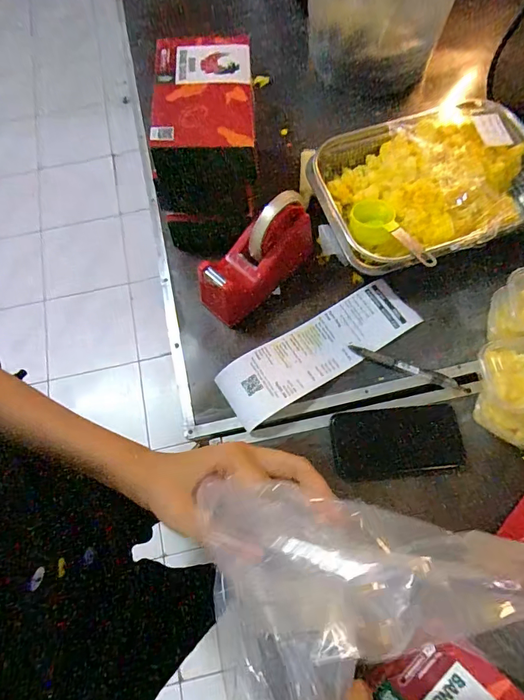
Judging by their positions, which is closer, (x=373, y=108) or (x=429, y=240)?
(x=429, y=240)

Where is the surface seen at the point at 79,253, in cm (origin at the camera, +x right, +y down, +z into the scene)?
(-70.7, -37.4, 161.5)

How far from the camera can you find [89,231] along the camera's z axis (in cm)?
162.0

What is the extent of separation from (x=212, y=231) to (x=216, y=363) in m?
0.190

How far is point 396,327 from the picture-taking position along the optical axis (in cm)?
52.8

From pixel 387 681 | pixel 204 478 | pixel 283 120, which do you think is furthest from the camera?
pixel 283 120

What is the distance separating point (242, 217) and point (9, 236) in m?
1.494

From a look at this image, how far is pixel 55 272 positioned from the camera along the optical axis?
1.595 meters

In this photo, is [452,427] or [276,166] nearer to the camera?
[452,427]

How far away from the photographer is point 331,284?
1.843 feet

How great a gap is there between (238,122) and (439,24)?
434 mm

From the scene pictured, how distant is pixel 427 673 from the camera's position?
0.958 ft

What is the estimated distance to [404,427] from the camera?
0.488 meters

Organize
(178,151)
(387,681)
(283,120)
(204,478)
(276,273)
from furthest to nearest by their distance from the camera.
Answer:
(283,120) > (276,273) > (178,151) > (387,681) > (204,478)

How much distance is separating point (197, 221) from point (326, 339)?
0.767 ft

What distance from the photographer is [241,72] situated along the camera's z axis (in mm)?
486

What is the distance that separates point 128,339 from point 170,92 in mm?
1093

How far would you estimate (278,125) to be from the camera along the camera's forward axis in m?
0.656

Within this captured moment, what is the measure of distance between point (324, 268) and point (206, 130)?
0.225m

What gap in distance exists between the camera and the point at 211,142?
17.60 inches

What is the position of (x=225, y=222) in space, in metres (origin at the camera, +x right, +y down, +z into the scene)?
(-0.050, -0.173, 0.567)

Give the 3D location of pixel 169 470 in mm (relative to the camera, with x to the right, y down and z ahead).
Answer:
(-64, 83, 290)

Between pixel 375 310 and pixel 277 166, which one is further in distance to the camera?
pixel 277 166
